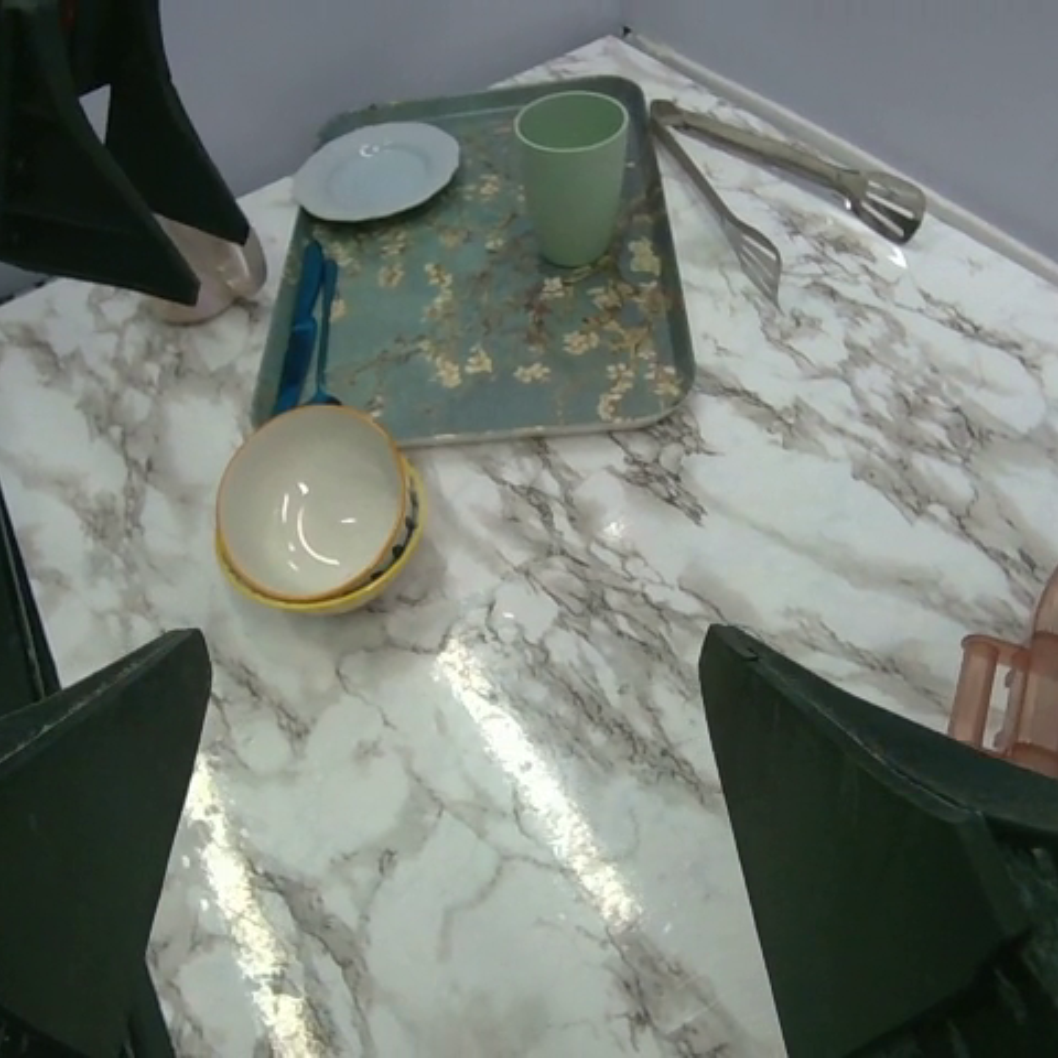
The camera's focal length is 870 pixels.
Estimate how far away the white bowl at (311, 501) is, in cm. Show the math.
Real size: about 11.0 cm
Opposite edges: (312, 406), (312, 600)
Apparent size = 600 - 406 = 194 px
Distance from the camera = focal length * real size / apparent size = 870 * 11.0 / 194 = 49.3 cm
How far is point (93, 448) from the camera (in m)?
0.64
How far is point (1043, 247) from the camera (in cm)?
62.0
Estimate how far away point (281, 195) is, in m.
0.80
